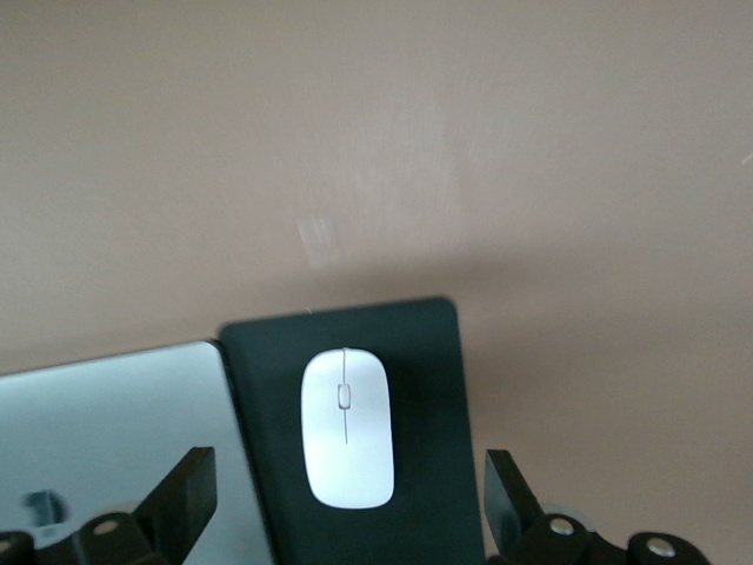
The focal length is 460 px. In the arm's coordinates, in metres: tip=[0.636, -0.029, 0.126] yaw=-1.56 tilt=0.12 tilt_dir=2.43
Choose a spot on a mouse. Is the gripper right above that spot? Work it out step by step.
Mouse: at (346, 418)
Going straight down, the gripper lands at: (381, 344)
Offset right in the image ≈ -0.024 m
Offset up in the image ≈ -0.047 m
Image right, in the arm's axes = (cos(yaw), sin(yaw)) = (cos(-1.56), sin(-1.56)) = (0.011, -1.000)
Image up, in the arm's axes = (-sin(yaw), cos(yaw)) = (1.000, 0.011)
Move = offset right × image right + offset up × image up = -0.024 × (0.011, -1.000) + (-0.047) × (1.000, 0.011) = (-0.047, 0.023) m
Target = tip + move = (0.636, -0.029) + (-0.047, 0.023) = (0.589, -0.006) m
Length of the move = √((-0.047)² + 0.023²) = 0.052 m
Lined up (within 0.02 m)? 0.052 ≥ 0.02, so no
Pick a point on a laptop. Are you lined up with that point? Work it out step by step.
Laptop: at (95, 430)
Going straight down, the gripper lands at: (381, 344)
Offset right in the image ≈ -0.198 m
Offset up in the image ≈ -0.058 m
Image right, in the arm's axes = (cos(yaw), sin(yaw)) = (cos(-1.56), sin(-1.56)) = (0.011, -1.000)
Image up, in the arm's axes = (-sin(yaw), cos(yaw)) = (1.000, 0.011)
Move = offset right × image right + offset up × image up = -0.198 × (0.011, -1.000) + (-0.058) × (1.000, 0.011) = (-0.060, 0.197) m
Target = tip + move = (0.636, -0.029) + (-0.060, 0.197) = (0.576, 0.168) m
Length of the move = √((-0.060)² + 0.197²) = 0.206 m
Lined up (within 0.02 m)? 0.206 ≥ 0.02, so no
